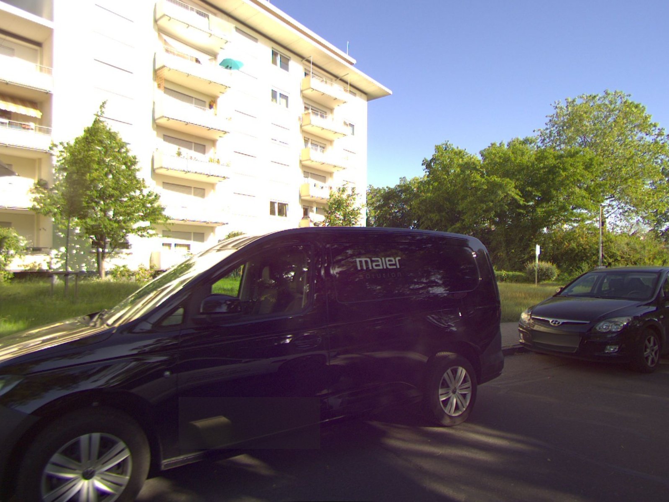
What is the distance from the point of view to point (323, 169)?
3633cm

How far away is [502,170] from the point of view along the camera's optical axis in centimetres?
3214

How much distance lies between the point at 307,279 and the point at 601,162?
3657 cm

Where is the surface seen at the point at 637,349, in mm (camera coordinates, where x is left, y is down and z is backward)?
(-4235, 1321, -5781)

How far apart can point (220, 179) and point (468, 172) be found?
18.9 meters

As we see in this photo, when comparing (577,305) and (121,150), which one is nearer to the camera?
(577,305)

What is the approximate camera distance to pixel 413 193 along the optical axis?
1789 inches

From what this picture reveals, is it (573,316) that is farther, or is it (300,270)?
(573,316)

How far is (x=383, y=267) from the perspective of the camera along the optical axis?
11.6ft

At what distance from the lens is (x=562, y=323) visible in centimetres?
610

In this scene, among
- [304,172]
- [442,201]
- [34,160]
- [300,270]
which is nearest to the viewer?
[300,270]

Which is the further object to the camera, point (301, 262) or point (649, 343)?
point (649, 343)

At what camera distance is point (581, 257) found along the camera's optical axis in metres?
29.8

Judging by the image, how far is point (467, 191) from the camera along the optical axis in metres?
37.4

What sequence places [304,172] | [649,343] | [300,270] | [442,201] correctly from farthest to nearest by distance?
[442,201] > [304,172] > [649,343] > [300,270]

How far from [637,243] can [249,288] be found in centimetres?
3268

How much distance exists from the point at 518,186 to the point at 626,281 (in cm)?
2476

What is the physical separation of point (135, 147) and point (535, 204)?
2701 centimetres

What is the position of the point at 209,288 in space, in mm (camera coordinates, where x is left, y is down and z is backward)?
(815, 231, -2662)

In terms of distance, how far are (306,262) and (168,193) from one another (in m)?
24.1

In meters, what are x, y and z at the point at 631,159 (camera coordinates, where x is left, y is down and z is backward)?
(-22.05, -6.54, -30.79)

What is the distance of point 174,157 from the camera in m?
23.5

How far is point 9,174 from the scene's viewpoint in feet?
66.3
